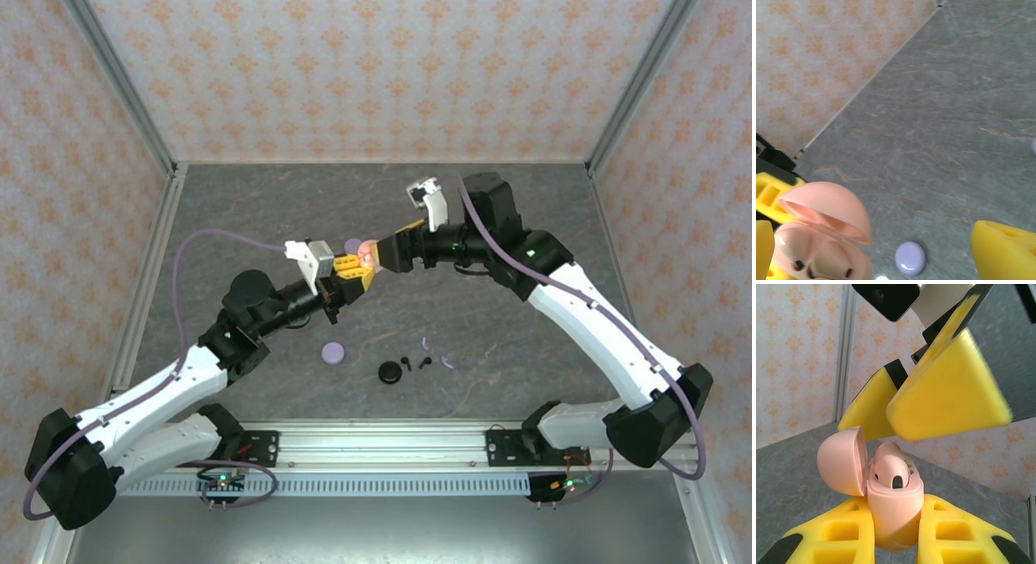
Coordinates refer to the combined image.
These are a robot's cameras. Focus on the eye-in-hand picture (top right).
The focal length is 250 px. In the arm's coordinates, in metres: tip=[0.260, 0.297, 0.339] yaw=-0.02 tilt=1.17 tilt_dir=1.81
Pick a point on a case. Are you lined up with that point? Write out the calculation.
Case: pixel (822, 260)
Spot straight below the gripper: (874, 232)
Gap right in the image ≈ -0.023 m
Gap up in the image ≈ -0.008 m
Image right, in the arm's axes = (cos(yaw), sin(yaw)) = (cos(-0.02), sin(-0.02)) = (1.000, -0.020)
Image up, in the arm's axes = (-sin(yaw), cos(yaw)) = (0.020, 1.000)
Move = gap right × image right + gap up × image up = -0.023 × (1.000, -0.020) + (-0.008) × (0.020, 1.000) = (-0.023, -0.008) m
Goal = tip + move = (0.260, 0.297) + (-0.023, -0.008) = (0.237, 0.289) m
Distance to move = √((-0.023)² + (-0.008)²) = 0.024 m
Lined up (within 0.02 m)? 0.024 ≥ 0.02, so no
